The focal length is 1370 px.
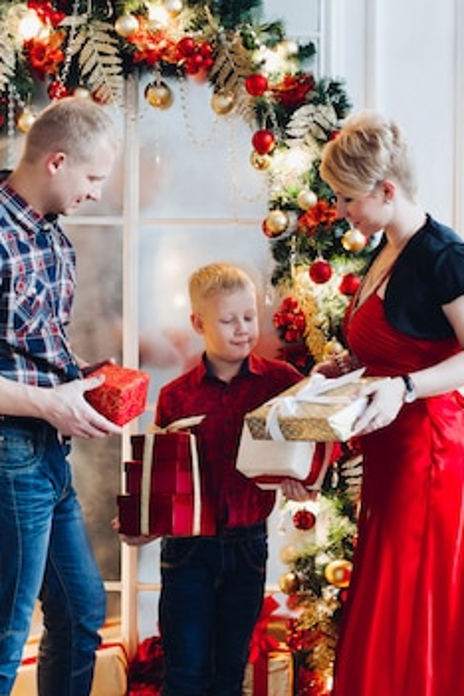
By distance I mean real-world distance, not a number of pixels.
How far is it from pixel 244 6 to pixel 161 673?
72.7 inches

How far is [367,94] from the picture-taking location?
3795mm

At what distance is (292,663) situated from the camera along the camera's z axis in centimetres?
370

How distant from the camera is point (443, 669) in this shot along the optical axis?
3.12 metres

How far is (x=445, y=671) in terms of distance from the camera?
10.2ft

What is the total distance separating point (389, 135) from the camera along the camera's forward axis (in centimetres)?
306

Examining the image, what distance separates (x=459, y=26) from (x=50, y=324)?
1.48m

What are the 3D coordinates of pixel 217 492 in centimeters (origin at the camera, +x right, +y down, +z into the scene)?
(-4, 35, 334)

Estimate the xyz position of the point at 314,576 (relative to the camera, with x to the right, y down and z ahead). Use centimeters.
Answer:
(22, 61, 368)

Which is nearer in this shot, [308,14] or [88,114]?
[88,114]

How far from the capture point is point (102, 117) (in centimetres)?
311

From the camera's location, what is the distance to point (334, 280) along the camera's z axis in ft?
12.0

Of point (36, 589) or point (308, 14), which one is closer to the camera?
point (36, 589)

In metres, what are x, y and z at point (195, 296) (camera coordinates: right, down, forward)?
(-0.09, -0.13, 3.39)

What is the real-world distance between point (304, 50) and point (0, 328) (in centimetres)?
122

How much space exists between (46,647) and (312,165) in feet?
4.69

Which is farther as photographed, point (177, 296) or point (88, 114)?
point (177, 296)

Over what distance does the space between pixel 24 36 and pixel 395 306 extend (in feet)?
4.34

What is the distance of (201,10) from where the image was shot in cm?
368

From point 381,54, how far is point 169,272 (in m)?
0.85

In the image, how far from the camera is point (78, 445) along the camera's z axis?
13.0 feet
